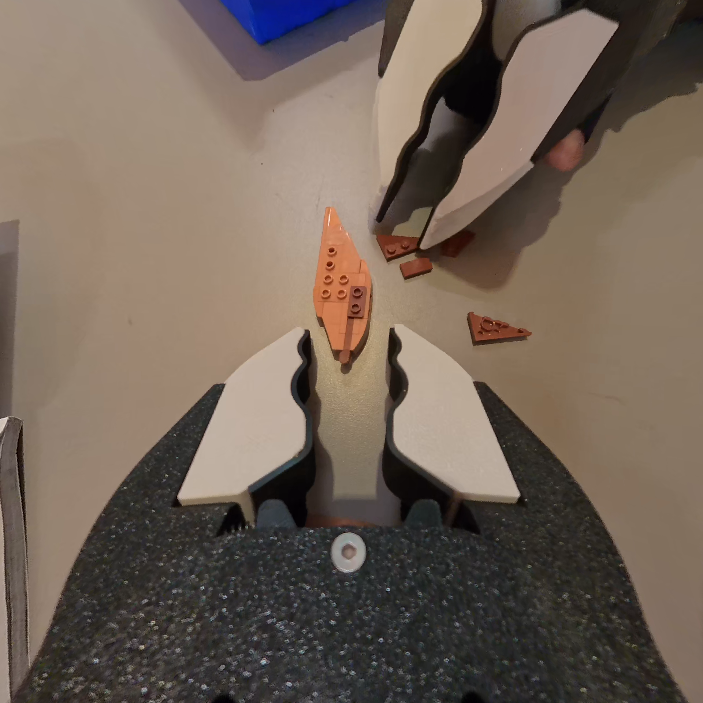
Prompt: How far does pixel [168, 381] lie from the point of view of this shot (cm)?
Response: Approx. 14.5cm

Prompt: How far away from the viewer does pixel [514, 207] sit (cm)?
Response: Approx. 16.9cm

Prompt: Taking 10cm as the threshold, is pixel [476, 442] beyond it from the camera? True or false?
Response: False

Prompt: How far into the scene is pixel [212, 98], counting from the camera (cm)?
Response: Approx. 19.1cm

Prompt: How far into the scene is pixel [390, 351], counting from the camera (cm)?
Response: Approx. 12.5cm

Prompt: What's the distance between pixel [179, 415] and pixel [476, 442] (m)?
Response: Approx. 0.132m

